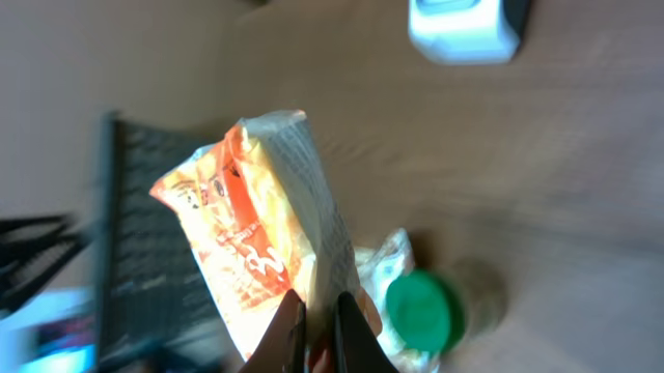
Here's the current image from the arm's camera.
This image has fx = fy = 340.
Query: Work out whether point <412, 226> or point <490, 231> is the more distant one.
Result: Point <412, 226>
Query: From where this photo was taken, how far away is point <136, 257>, in mm?
Result: 539 mm
Query: Could you estimate how far point <479, 314> is from the camera, in mm?
Result: 279 mm
